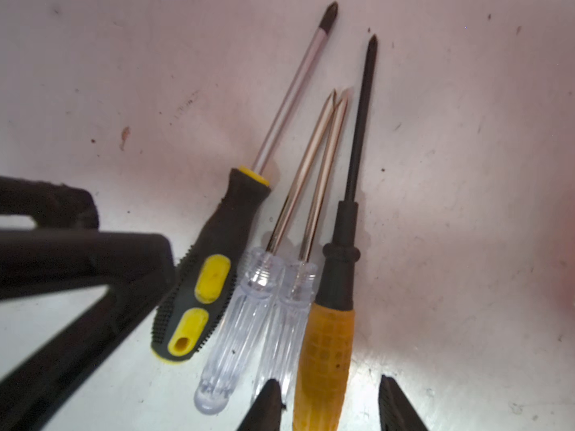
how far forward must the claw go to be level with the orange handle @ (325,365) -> About 1.3 centimetres.
